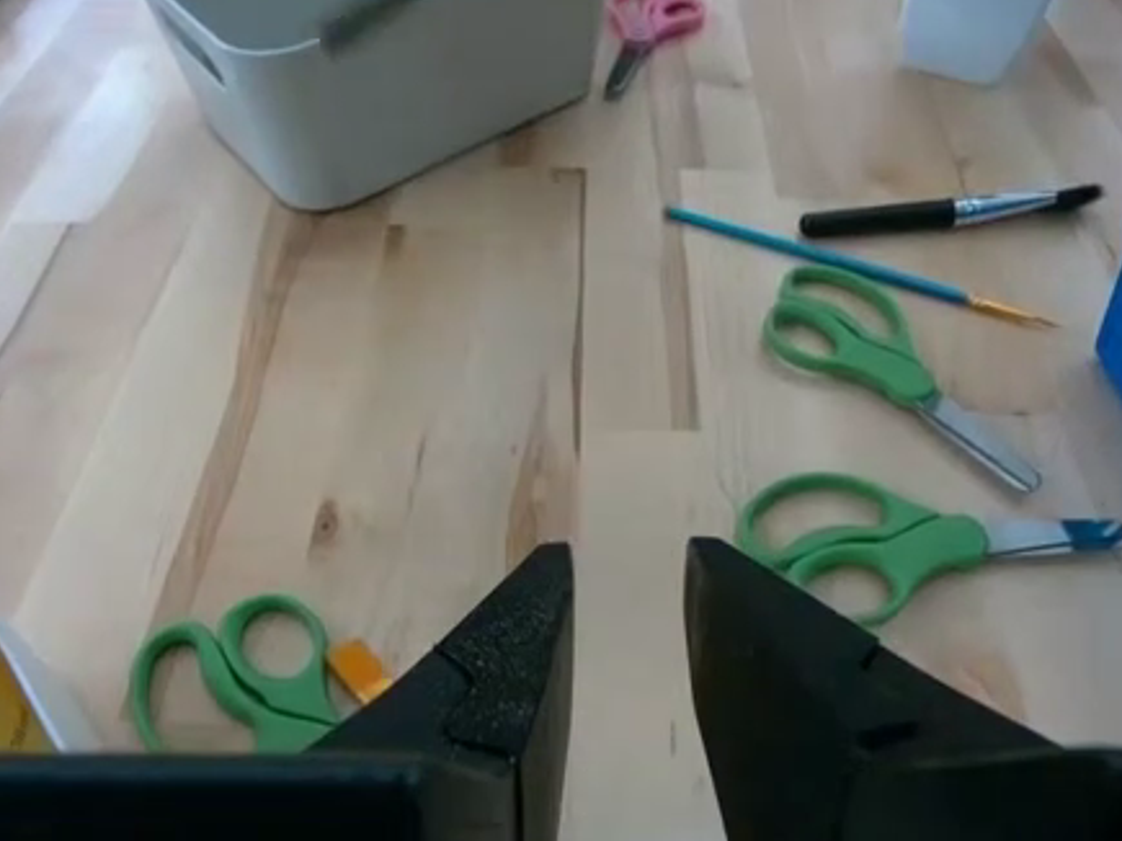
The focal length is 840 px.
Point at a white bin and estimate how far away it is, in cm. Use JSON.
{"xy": [336, 122], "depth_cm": 34.0}
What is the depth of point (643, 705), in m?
0.241
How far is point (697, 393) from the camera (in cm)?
31.2
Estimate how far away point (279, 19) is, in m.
0.422
